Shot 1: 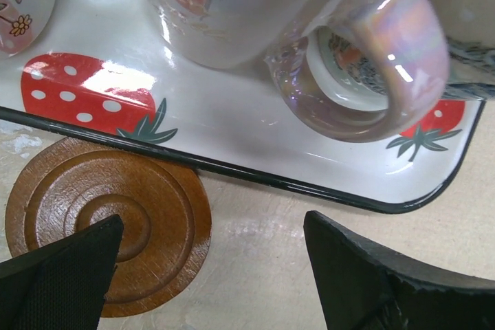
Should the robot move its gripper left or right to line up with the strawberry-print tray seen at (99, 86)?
left
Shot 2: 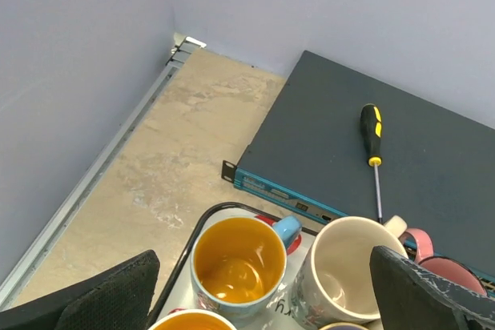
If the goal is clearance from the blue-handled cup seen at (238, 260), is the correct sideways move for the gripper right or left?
right
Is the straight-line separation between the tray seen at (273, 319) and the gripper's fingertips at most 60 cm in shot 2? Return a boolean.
True
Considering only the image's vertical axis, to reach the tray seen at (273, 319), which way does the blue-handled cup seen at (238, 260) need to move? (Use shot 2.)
down
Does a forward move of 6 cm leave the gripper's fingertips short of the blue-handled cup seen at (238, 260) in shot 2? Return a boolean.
True
